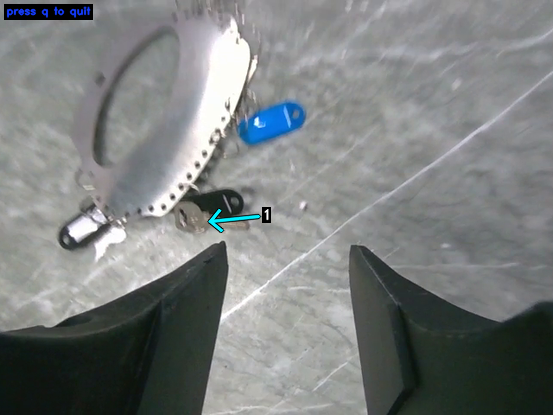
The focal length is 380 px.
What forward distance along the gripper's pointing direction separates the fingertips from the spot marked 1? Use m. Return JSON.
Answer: {"result_m": 0.084}
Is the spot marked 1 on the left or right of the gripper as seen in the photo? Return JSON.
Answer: {"result": "left"}
